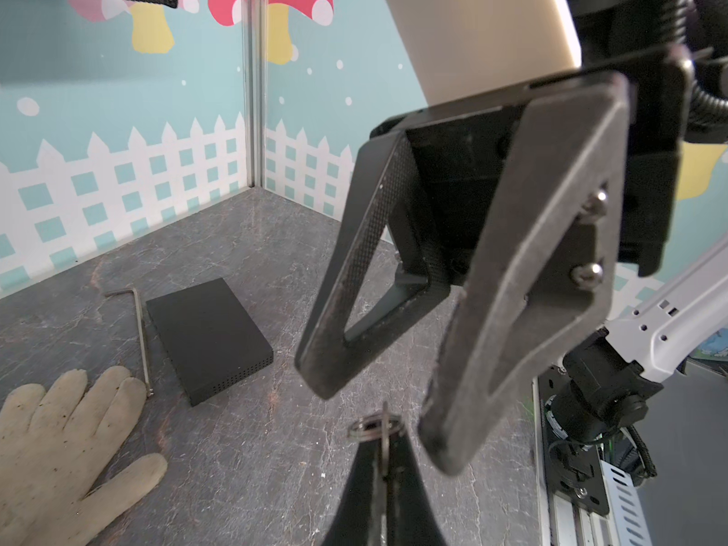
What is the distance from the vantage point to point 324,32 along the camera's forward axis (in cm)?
60.2

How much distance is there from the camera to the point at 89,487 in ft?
0.97

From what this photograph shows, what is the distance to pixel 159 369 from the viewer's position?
1.280ft

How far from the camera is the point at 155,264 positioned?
1.707 ft

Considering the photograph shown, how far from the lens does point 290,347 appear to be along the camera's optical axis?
44.7 cm

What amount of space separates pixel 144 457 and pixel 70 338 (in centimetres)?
19.3

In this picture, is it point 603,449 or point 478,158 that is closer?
point 478,158

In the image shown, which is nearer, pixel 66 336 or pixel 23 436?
pixel 23 436

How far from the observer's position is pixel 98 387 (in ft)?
1.17

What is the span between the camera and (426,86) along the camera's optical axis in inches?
4.23

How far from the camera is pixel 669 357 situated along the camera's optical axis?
0.30 metres

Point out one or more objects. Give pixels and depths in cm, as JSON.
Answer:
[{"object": "beige work glove", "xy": [43, 449], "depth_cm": 30.8}, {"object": "hex key", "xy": [140, 331], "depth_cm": 41.9}, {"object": "black box", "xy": [209, 340], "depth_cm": 40.2}]

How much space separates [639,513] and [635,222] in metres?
0.46

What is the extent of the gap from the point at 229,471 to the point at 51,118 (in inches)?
19.45

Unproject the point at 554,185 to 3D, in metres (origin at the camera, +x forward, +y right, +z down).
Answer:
(0.062, 0.041, -0.018)

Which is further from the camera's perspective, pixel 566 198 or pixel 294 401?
pixel 294 401

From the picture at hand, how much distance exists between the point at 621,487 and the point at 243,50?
3.135 feet

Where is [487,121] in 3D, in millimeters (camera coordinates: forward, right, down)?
(87, 37, -42)
